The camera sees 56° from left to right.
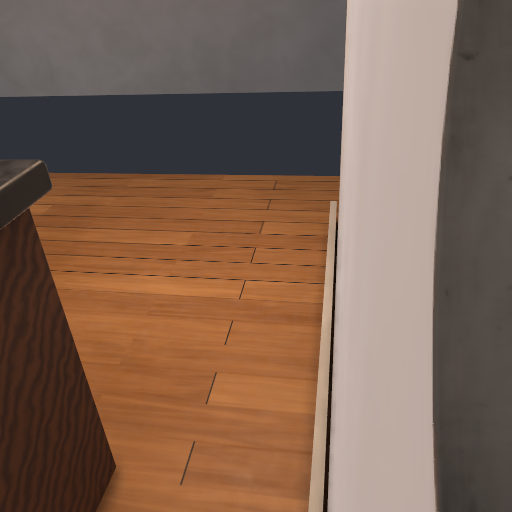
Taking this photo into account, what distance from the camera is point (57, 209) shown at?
8.703ft

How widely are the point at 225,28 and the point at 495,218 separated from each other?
4.76 m

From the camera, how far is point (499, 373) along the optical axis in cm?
24.1

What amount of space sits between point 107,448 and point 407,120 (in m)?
1.32

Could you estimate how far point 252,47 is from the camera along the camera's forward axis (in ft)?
14.92

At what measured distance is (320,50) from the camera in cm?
446.6

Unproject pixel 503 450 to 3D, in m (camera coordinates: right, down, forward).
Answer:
(0.120, 0.094, 0.231)

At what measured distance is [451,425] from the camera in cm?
33.1

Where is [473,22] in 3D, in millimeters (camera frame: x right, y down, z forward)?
(144, -155, 316)

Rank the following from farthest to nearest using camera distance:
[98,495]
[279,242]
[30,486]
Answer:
[279,242]
[98,495]
[30,486]

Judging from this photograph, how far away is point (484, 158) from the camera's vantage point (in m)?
0.28

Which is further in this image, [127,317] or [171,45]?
[171,45]

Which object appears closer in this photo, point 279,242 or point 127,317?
point 127,317

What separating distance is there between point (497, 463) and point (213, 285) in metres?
1.73

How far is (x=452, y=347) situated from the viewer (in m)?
0.34

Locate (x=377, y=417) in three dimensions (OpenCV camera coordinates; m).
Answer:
(0.010, 0.013, 0.038)

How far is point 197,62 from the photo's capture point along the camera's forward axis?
4.70m

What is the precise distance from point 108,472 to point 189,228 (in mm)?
1356

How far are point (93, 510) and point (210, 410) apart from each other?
396 millimetres

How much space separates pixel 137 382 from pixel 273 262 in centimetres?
80.8

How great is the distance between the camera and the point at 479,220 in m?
0.28

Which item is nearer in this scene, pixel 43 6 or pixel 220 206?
pixel 220 206

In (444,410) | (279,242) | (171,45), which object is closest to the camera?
(444,410)
